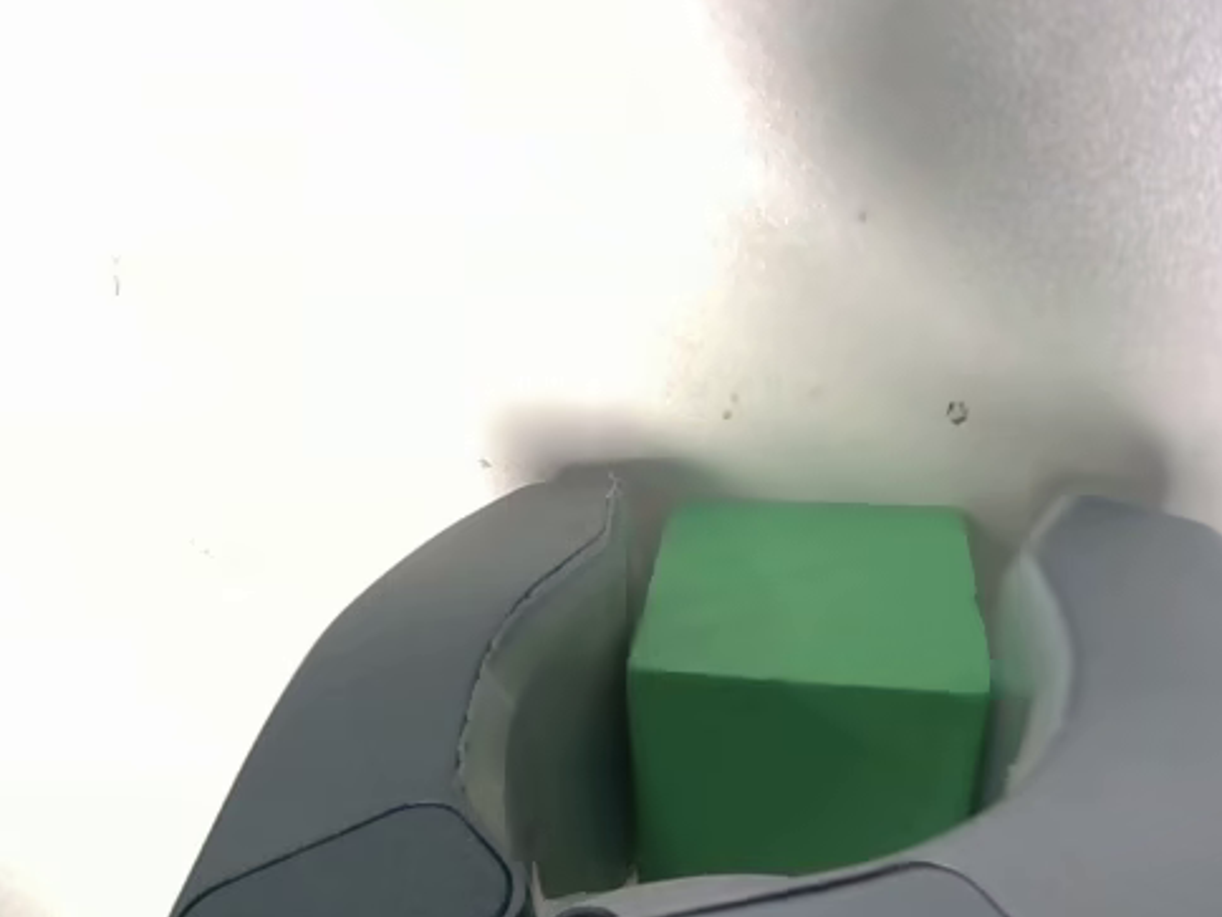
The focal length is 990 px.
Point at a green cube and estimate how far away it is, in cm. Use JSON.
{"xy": [809, 673], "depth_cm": 10.5}
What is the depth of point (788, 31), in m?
0.107
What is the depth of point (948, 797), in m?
0.107
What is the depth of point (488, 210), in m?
0.125
